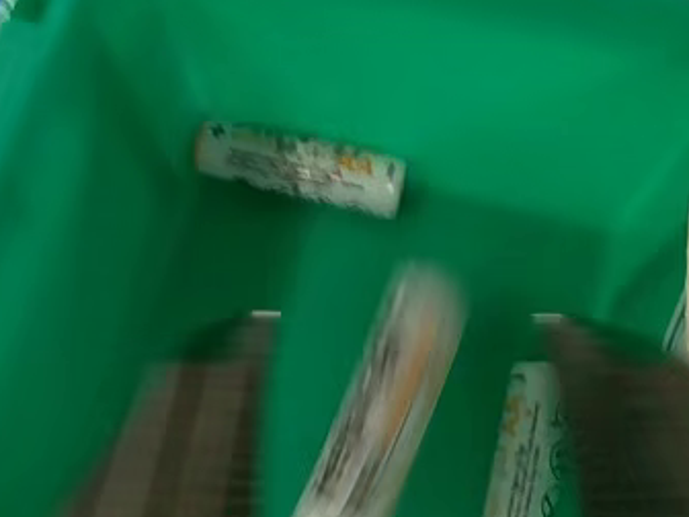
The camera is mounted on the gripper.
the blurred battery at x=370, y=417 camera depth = 162mm
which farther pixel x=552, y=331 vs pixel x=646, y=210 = pixel x=646, y=210
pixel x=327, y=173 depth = 196mm
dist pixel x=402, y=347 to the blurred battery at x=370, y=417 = 17mm
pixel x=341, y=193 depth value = 196mm
